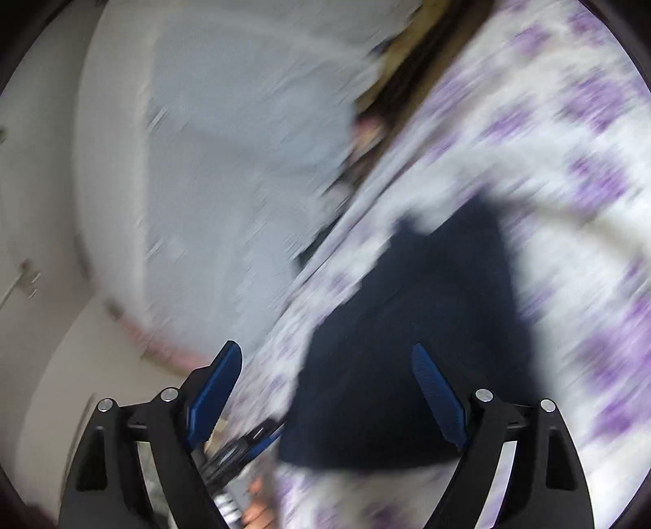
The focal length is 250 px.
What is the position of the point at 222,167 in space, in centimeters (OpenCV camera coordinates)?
(-25.9, -27.2, 54.4)

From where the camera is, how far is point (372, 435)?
0.186 metres

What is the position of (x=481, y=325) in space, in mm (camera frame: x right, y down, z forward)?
(103, 32, 144)

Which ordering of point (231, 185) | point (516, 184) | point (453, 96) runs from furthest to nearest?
point (231, 185)
point (453, 96)
point (516, 184)

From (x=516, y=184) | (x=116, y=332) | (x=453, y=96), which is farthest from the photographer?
(x=116, y=332)

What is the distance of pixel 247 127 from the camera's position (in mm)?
452

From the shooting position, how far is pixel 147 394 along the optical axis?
141.6 cm

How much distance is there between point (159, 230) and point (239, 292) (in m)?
0.361

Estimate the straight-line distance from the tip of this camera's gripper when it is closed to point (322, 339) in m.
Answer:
0.263

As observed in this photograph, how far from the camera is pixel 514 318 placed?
120mm

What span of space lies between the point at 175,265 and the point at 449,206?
868 mm

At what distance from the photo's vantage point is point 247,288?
813mm

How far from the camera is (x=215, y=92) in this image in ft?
1.291

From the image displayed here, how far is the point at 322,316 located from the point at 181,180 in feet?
1.786

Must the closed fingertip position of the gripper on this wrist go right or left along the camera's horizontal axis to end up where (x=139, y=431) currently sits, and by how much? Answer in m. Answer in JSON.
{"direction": "left", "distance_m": 0.062}

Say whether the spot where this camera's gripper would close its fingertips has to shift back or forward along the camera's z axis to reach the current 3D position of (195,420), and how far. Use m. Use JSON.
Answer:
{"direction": "back", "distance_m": 0.065}

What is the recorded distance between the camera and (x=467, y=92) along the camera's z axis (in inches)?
6.46

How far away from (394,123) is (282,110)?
0.226 m

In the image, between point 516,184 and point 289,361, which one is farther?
point 289,361

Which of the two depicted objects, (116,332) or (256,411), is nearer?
(256,411)

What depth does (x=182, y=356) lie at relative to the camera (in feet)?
5.082

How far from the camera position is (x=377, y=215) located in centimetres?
32.1

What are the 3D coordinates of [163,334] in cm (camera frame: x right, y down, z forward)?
(-85.0, 29.8, 108.5)

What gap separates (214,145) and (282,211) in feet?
0.806

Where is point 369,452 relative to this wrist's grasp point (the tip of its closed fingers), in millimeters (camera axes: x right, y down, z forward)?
(35, 115, 48)

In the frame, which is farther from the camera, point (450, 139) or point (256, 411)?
point (256, 411)

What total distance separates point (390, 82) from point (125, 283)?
1.226m
